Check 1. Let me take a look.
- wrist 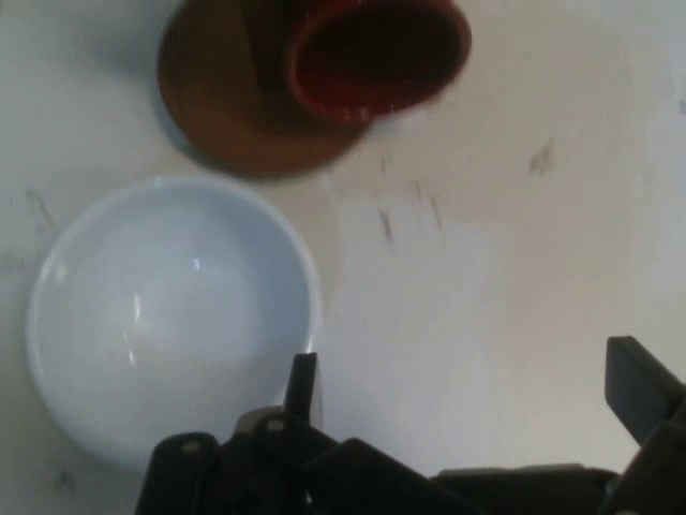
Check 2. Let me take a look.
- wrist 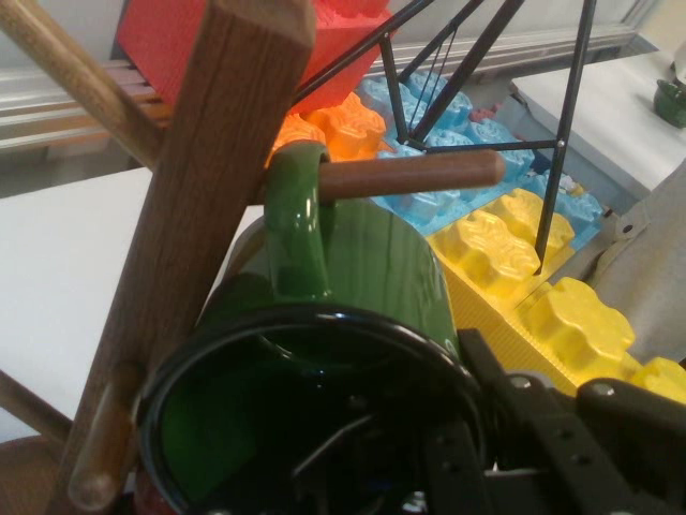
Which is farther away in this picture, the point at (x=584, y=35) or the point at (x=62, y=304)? The point at (x=584, y=35) is deeper.
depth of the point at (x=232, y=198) I'd estimate 0.157 m.
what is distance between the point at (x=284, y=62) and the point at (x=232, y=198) 0.036 m
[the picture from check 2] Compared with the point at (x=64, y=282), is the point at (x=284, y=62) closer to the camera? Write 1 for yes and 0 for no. 1
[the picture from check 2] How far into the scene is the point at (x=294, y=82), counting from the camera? I'd estimate 0.140 m.
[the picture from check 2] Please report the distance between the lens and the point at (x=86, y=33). 0.732 m from the camera.
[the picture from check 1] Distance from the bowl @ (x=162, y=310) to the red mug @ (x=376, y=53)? That's roughly 0.197 m.
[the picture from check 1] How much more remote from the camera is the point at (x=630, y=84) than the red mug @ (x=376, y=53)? It's 0.059 m deeper.
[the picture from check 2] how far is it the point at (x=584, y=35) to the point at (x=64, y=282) They're about 0.744 m apart.
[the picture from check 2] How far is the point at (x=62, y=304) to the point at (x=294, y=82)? Around 0.358 m, point to point.
